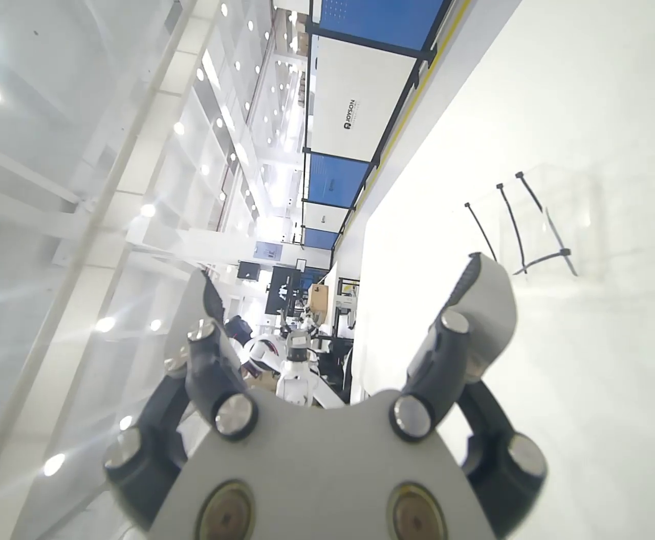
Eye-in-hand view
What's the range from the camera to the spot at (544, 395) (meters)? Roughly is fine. It's about 0.2 meters away.
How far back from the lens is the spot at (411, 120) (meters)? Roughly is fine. Its depth is about 2.3 meters.
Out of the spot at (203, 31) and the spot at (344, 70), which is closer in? the spot at (344, 70)
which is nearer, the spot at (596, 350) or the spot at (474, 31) The closer one is the spot at (596, 350).
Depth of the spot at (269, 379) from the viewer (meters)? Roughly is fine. Maybe 2.1 meters.
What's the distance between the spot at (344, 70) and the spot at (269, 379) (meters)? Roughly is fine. Around 3.0 meters, point to point.
